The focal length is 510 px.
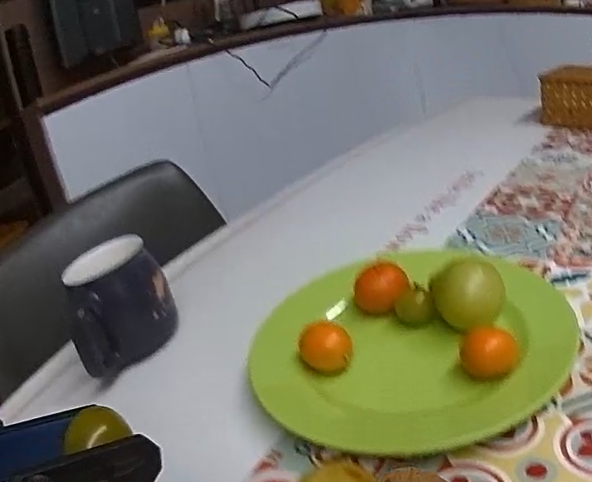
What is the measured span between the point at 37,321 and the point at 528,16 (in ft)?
6.234

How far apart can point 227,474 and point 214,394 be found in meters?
0.080

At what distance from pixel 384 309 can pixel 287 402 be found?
11.1cm

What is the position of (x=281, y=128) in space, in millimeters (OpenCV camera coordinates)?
(-50, -326, 1463)

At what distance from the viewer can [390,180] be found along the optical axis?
0.684 metres

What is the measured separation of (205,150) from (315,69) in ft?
1.611

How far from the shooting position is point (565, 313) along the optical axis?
30.5 centimetres

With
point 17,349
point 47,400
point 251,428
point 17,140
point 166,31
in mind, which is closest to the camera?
point 251,428

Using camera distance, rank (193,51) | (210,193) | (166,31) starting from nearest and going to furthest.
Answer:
(193,51), (210,193), (166,31)

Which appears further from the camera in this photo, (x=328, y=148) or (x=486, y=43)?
(x=486, y=43)

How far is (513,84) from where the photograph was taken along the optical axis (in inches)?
73.25

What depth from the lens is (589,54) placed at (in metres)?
1.625

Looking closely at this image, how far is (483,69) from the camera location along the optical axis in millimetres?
1912

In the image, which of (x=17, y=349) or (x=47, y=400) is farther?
(x=17, y=349)

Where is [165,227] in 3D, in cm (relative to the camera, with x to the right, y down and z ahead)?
(-17.0, -2.4, 65.8)

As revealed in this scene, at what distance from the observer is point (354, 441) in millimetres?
251

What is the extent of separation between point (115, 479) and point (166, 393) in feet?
0.784

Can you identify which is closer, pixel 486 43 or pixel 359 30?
pixel 359 30

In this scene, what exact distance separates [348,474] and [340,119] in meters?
1.546

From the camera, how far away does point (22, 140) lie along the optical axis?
1009 millimetres

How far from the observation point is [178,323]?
0.452m

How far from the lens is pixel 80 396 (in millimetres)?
399

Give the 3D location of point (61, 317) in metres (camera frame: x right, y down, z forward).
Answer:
(-0.267, 0.068, 0.532)
